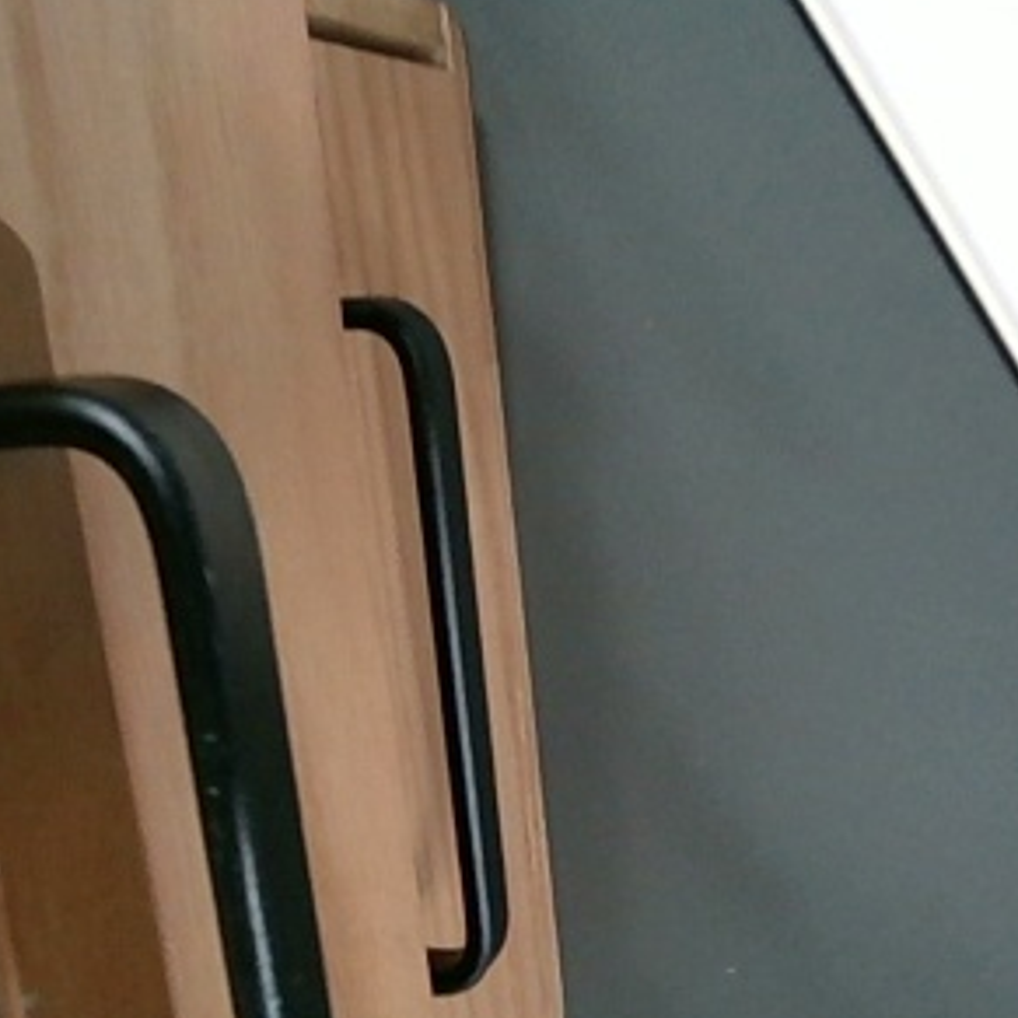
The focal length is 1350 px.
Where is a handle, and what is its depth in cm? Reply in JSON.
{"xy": [435, 414], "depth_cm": 30.4}
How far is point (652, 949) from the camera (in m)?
0.469
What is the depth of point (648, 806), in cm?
45.3
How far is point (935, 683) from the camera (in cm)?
40.6
